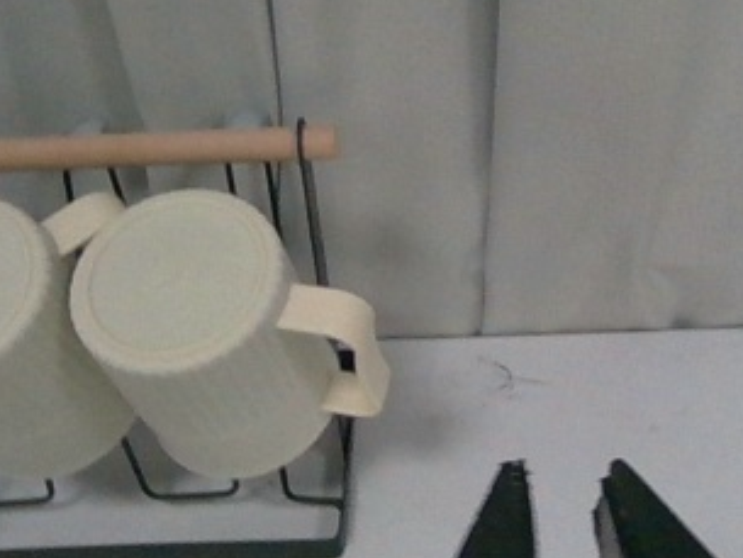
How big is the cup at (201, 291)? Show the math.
True size ≈ 11.7 cm
Endpoints: (137, 208), (315, 440)
Apparent size = √((315 - 137)² + (440 - 208)²) = 292 px
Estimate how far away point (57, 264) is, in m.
0.336
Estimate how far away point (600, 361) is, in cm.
53.1
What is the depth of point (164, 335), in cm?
31.9
